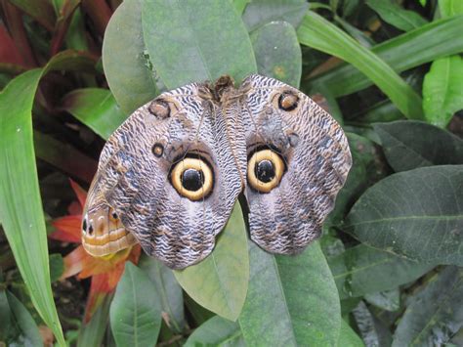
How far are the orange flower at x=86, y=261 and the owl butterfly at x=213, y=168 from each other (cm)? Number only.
11.9

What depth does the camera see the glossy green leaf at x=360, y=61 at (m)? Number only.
0.439

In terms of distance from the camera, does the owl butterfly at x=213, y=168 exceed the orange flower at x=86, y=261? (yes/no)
no

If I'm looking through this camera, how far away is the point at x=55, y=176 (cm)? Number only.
50.2

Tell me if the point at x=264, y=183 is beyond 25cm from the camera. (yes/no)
yes

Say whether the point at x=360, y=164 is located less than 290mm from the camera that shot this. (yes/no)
no

